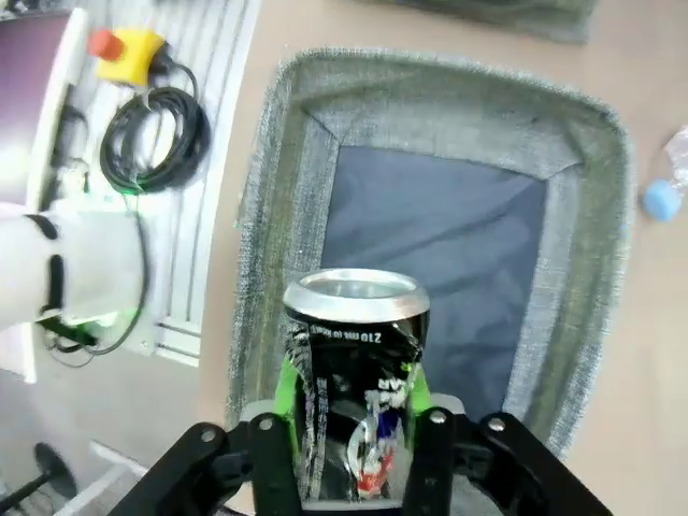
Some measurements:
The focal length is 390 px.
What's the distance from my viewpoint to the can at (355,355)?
approximately 11 centimetres
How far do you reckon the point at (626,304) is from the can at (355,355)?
approximately 27 centimetres
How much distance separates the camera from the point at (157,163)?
approximately 44 centimetres
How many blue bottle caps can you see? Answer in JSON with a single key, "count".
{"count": 1}
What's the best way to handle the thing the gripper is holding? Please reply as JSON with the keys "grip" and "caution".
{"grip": "Hold it gently by the sides and keep it upright", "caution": "The thin metal looks dented, so squeezing hard could crush it further"}
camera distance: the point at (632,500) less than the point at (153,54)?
yes
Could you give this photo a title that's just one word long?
Gripped
